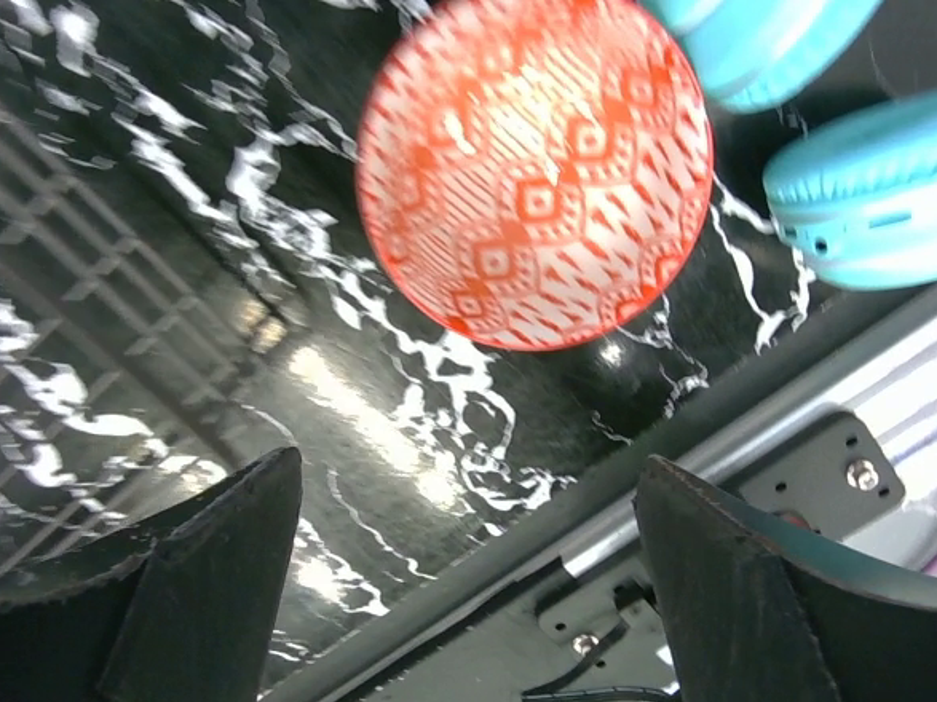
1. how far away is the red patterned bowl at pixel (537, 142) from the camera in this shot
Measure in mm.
245 millimetres
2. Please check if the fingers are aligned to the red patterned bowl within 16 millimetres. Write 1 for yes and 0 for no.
0
